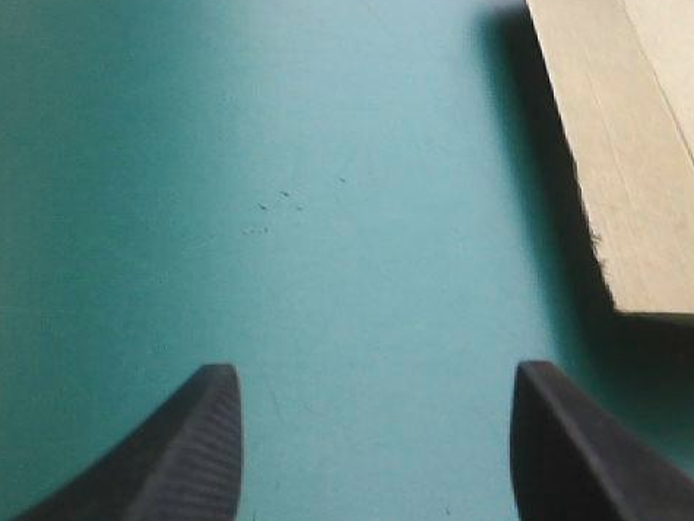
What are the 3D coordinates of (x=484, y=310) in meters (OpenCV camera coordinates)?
(0.061, 0.022, 0.320)

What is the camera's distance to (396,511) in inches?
10.65

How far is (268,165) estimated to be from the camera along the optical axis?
346mm

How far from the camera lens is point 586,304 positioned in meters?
0.33

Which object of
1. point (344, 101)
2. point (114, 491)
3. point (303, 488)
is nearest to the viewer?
point (114, 491)

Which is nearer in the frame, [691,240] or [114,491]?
[114,491]

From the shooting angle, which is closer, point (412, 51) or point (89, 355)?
point (89, 355)

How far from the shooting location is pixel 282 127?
36.0 cm

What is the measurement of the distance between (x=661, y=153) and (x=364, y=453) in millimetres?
214

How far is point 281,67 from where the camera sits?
1.257 feet

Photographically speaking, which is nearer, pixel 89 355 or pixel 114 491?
pixel 114 491

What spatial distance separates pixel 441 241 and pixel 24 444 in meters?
0.19

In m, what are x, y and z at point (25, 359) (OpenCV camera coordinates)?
(-0.121, 0.037, 0.281)

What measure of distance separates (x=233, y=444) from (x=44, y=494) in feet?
0.58

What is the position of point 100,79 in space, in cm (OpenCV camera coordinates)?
(-12.2, -9.0, 36.0)

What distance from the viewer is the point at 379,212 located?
340 mm

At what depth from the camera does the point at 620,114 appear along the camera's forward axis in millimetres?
364

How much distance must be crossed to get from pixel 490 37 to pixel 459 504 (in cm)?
27.3

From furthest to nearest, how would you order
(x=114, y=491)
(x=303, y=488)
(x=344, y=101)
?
(x=344, y=101) → (x=303, y=488) → (x=114, y=491)

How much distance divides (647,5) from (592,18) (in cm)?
5.7

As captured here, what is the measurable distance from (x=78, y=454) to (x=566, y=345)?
0.656 ft

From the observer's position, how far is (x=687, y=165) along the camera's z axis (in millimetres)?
363

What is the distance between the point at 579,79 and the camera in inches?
14.41
